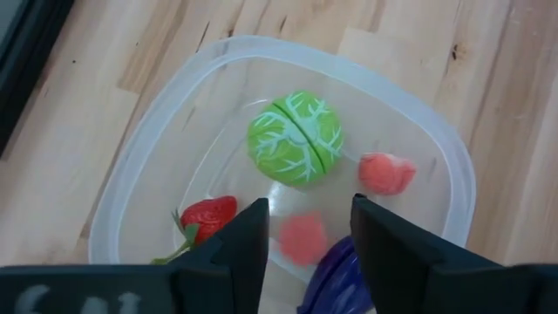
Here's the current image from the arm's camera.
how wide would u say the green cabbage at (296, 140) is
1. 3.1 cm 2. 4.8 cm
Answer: 2
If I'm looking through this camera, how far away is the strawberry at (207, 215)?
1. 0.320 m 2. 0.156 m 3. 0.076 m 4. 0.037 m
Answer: 2
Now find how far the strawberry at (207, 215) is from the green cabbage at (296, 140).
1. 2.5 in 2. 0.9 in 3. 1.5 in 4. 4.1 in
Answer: 1
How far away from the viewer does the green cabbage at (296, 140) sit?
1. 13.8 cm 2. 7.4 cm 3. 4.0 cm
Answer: 1
